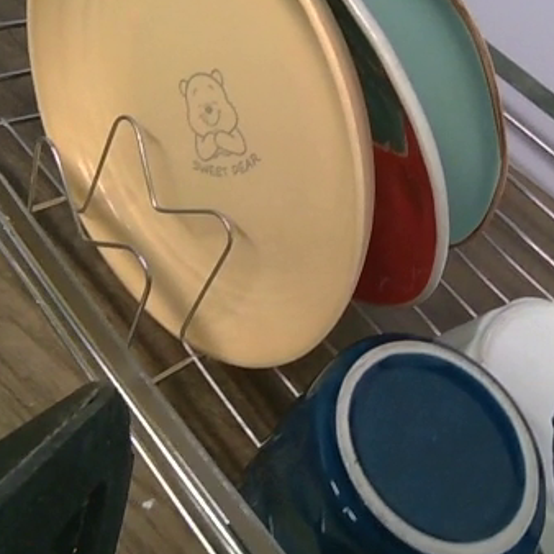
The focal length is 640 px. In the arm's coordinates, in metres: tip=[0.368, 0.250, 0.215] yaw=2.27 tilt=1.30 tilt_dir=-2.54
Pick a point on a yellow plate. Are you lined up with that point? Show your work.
Yellow plate: pixel (177, 18)
Going straight down, the gripper lands: below the picture
Error right in the picture: about -0.054 m
Error up in the picture: about 0.186 m
Picture right, in the arm's axes = (cos(yaw), sin(yaw)) = (cos(2.27), sin(2.27)) = (-0.644, 0.765)
Picture up, in the arm's axes = (-sin(yaw), cos(yaw)) = (-0.765, -0.644)
Move = error right * picture right + error up * picture up = -0.054 * (-0.644, 0.765) + 0.186 * (-0.765, -0.644) = (-0.108, -0.161) m
Goal = tip + move = (0.368, 0.250) + (-0.108, -0.161) = (0.260, 0.089) m
Length of the move = sqrt((-0.108)^2 + (-0.161)^2) = 0.194 m
Lined up (within 0.02 m)? 0.194 >= 0.02, so no
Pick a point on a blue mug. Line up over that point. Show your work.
Blue mug: pixel (399, 474)
Going straight down, the gripper lands: below the picture
Error right in the picture: about 0.047 m
Error up in the picture: about 0.035 m
Picture right, in the arm's axes = (cos(yaw), sin(yaw)) = (cos(2.27), sin(2.27)) = (-0.644, 0.765)
Picture up, in the arm's axes = (-sin(yaw), cos(yaw)) = (-0.765, -0.644)
Move = error right * picture right + error up * picture up = 0.047 * (-0.644, 0.765) + 0.035 * (-0.765, -0.644) = (-0.057, 0.013) m
Goal = tip + move = (0.368, 0.250) + (-0.057, 0.013) = (0.311, 0.263) m
Length of the move = sqrt((-0.057)^2 + 0.013^2) = 0.058 m
Lined up to begin with (within 0.02 m)? 0.058 >= 0.02, so no
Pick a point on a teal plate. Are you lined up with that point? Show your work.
Teal plate: pixel (428, 27)
Going straight down, the gripper lands: below the picture
Error right in the picture: about 0.041 m
Error up in the picture: about 0.187 m
Picture right, in the arm's axes = (cos(yaw), sin(yaw)) = (cos(2.27), sin(2.27)) = (-0.644, 0.765)
Picture up, in the arm's axes = (-sin(yaw), cos(yaw)) = (-0.765, -0.644)
Move = error right * picture right + error up * picture up = 0.041 * (-0.644, 0.765) + 0.187 * (-0.765, -0.644) = (-0.169, -0.089) m
Goal = tip + move = (0.368, 0.250) + (-0.169, -0.089) = (0.199, 0.161) m
Length of the move = sqrt((-0.169)^2 + (-0.089)^2) = 0.191 m
Lined up (within 0.02 m)? 0.191 >= 0.02, so no
